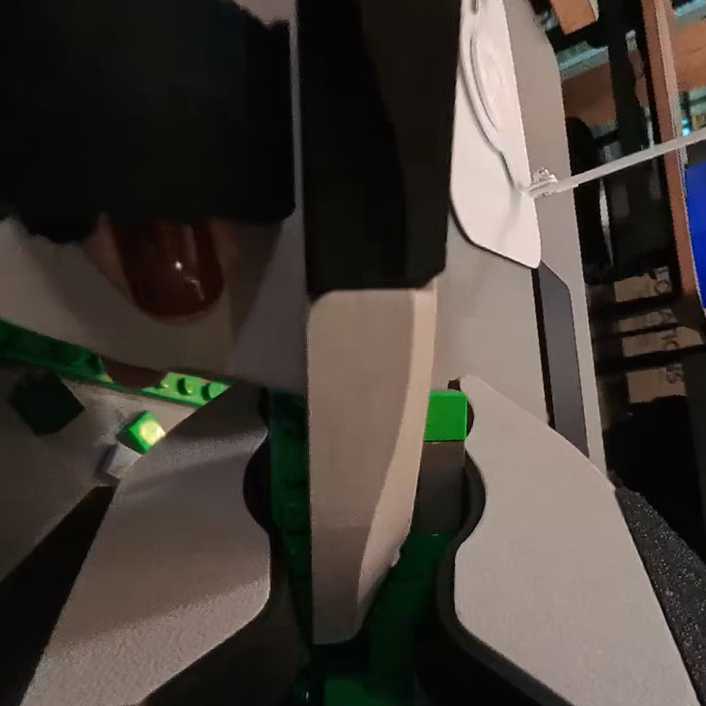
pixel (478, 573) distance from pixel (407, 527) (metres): 0.014
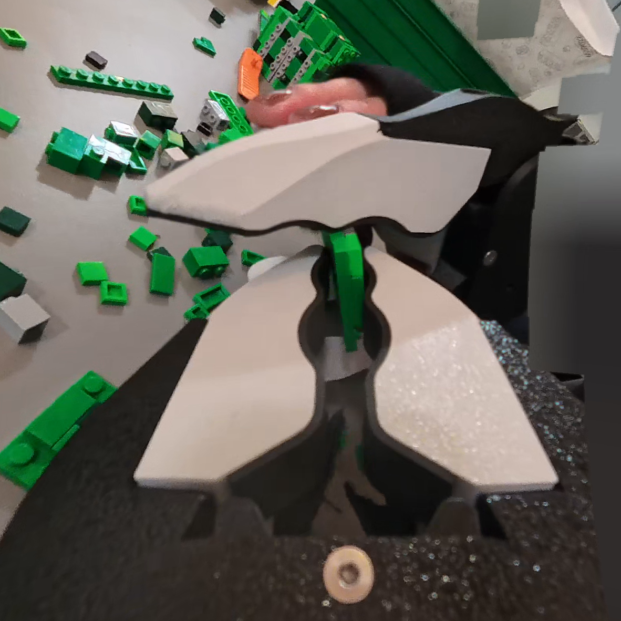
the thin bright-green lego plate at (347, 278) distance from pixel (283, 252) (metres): 0.123
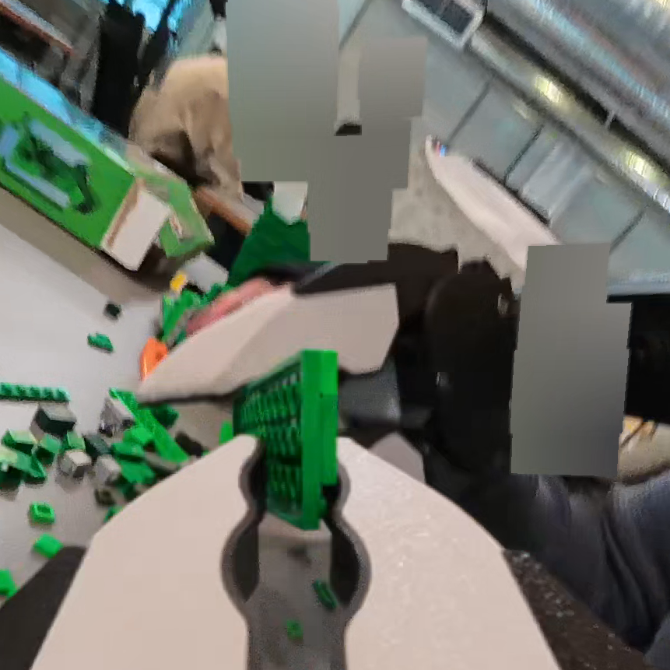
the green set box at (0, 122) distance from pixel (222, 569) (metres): 0.597
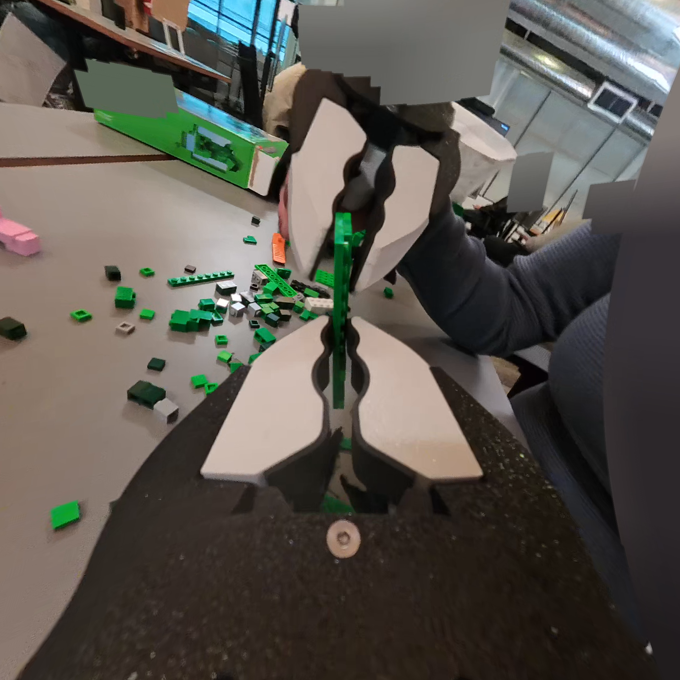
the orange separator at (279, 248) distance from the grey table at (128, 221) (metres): 0.161
